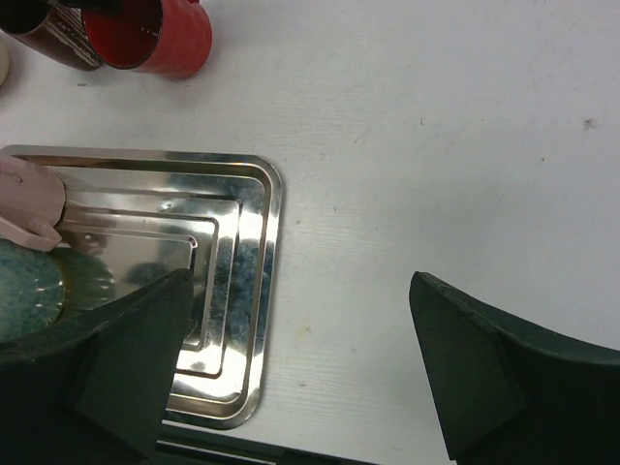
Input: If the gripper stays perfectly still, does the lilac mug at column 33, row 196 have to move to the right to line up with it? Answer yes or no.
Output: Yes
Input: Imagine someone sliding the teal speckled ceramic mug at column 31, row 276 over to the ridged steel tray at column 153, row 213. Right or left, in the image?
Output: Right
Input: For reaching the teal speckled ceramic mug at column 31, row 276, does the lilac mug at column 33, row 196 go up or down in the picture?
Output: Down
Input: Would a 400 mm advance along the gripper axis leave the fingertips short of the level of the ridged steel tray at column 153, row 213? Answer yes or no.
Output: No
